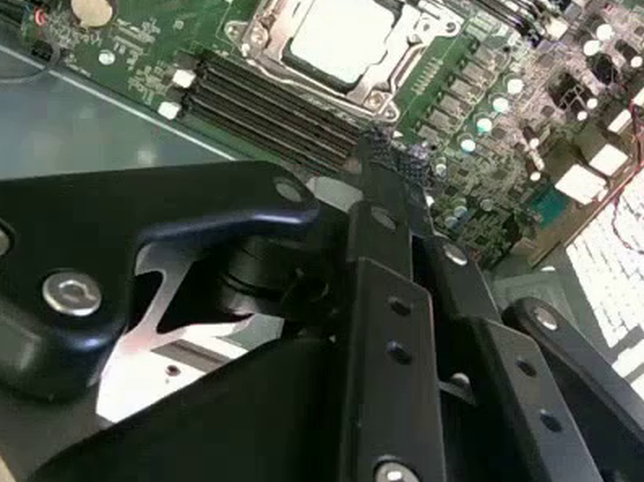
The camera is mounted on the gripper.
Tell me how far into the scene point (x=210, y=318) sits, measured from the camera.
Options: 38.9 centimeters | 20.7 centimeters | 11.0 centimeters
11.0 centimeters

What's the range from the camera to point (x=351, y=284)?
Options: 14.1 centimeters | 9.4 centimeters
9.4 centimeters

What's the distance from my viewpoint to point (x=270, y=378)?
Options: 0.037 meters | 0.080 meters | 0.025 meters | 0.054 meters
0.080 meters

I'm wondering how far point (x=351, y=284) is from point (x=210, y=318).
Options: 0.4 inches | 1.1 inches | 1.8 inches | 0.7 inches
1.1 inches

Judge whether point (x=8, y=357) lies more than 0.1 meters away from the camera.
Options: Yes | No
No

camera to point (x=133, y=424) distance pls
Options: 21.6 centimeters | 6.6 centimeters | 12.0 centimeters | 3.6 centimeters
6.6 centimeters

